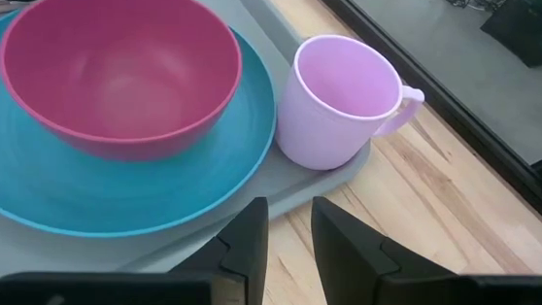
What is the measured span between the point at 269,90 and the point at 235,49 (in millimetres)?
63

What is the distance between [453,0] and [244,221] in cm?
311.1

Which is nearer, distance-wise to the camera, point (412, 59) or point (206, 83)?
point (206, 83)

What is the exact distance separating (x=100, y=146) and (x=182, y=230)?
3.57 inches

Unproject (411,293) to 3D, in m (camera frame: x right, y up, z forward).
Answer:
(0.022, -0.022, 0.049)

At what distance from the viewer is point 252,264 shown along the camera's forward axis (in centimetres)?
6.2

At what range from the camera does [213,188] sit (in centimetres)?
24.7

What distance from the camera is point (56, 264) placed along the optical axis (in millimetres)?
205

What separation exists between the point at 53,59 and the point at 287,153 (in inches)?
7.97

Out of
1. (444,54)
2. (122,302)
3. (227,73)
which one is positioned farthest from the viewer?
(444,54)

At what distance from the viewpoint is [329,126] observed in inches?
9.25

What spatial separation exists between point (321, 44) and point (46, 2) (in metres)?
0.206

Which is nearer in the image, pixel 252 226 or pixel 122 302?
pixel 122 302

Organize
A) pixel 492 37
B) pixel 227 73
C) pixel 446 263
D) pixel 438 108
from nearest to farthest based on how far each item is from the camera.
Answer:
pixel 227 73 → pixel 446 263 → pixel 438 108 → pixel 492 37

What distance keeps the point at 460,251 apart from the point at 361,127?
16.7 cm

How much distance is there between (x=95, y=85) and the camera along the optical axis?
0.867ft

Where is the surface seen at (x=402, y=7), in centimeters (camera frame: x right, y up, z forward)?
(95.4, 105.6, 231.9)

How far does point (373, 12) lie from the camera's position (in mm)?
2183

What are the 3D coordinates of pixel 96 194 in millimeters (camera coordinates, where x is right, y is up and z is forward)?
(-131, -32, 230)

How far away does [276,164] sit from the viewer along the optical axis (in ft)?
0.956

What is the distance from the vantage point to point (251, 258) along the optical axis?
6.3 cm

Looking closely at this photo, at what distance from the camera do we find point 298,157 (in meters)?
0.285

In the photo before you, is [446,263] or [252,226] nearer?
[252,226]
